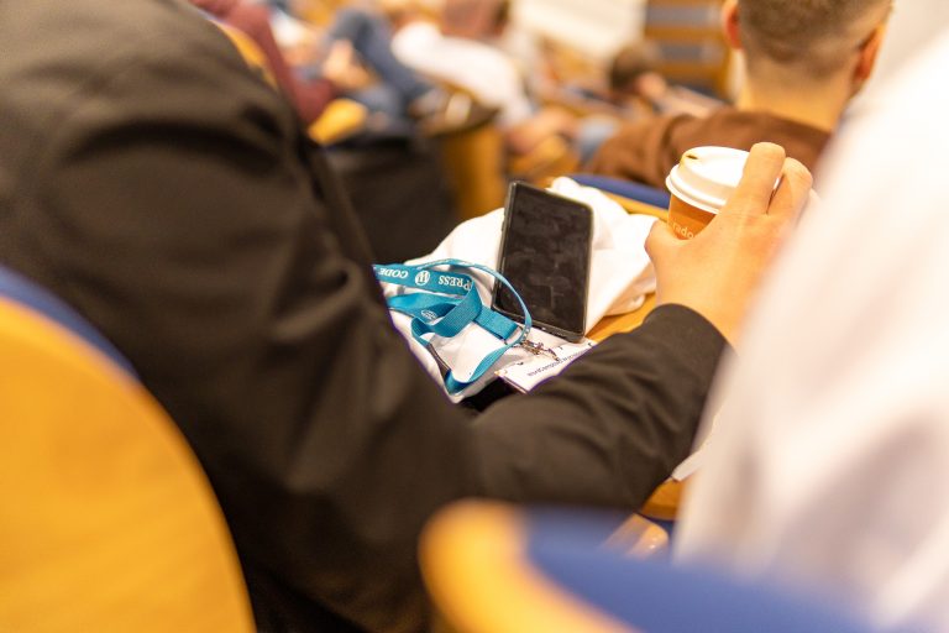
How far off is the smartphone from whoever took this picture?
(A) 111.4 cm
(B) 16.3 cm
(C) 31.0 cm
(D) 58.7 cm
A
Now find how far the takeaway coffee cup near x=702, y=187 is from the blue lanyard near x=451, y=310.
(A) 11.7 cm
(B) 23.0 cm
B
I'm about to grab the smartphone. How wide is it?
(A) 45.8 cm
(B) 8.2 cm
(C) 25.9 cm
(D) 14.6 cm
B
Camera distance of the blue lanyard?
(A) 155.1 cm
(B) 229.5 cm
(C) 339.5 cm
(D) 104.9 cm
D
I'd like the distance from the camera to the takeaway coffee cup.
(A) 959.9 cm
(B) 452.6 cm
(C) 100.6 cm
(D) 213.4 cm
C
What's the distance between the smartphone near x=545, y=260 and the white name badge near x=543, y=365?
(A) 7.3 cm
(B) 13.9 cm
B
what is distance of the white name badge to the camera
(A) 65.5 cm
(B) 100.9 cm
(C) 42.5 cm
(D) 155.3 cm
B
